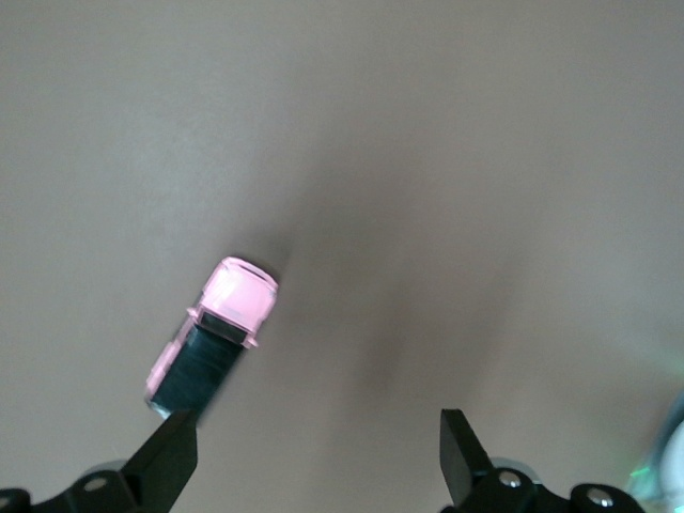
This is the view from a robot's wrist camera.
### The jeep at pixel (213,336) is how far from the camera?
About 294 millimetres

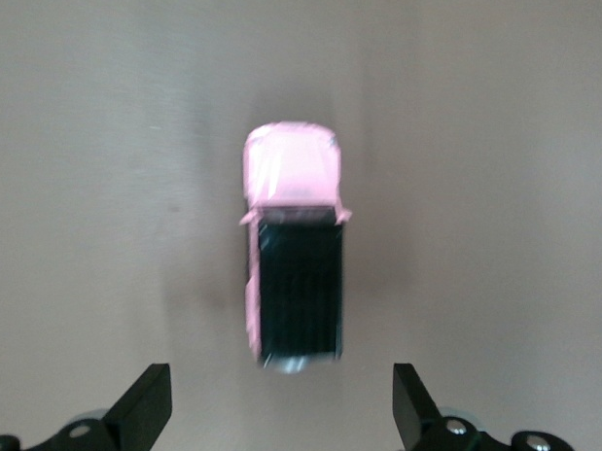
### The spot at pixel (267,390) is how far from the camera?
About 228 millimetres

